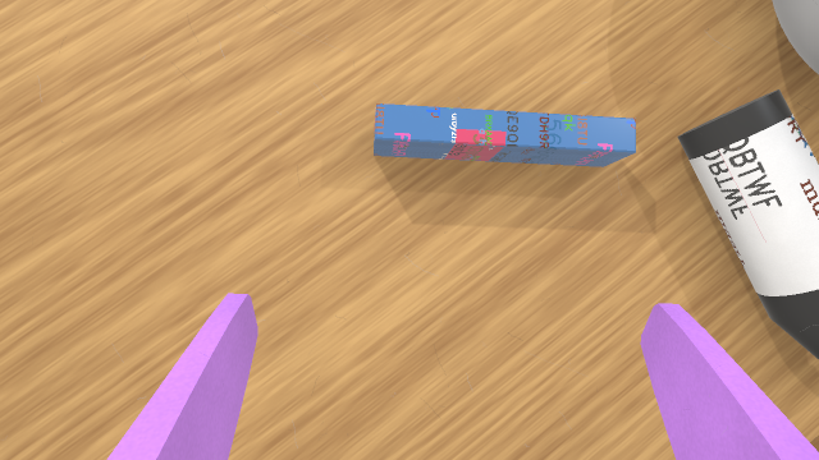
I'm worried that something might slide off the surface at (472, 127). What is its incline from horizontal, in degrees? 0 degrees
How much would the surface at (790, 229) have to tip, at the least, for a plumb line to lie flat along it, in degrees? 54 degrees
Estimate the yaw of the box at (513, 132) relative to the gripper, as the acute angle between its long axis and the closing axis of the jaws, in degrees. 0 degrees
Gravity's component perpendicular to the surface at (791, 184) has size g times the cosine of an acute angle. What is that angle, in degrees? 15 degrees
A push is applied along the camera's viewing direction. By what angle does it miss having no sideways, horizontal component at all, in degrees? 7 degrees
